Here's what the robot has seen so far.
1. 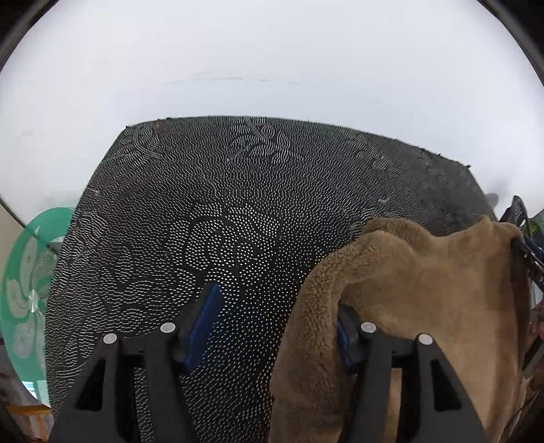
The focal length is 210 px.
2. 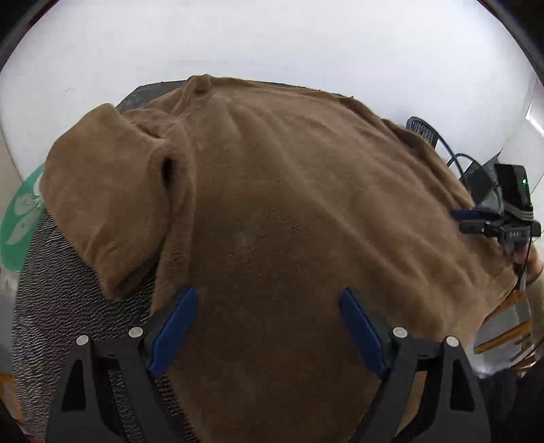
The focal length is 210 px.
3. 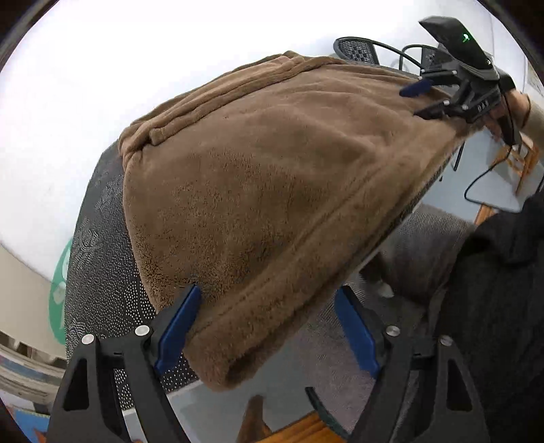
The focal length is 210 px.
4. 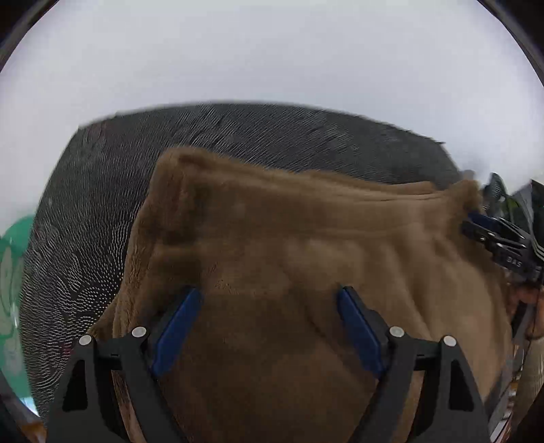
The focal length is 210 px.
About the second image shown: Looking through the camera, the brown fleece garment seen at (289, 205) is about 16.2cm away.
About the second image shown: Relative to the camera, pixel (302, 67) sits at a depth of 50.5cm.
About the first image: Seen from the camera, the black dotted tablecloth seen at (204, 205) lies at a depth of 17.2cm.
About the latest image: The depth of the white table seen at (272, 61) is 20.6cm.
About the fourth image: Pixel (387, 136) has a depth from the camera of 28.4cm.
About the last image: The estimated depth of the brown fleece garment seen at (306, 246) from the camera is 13.1cm.
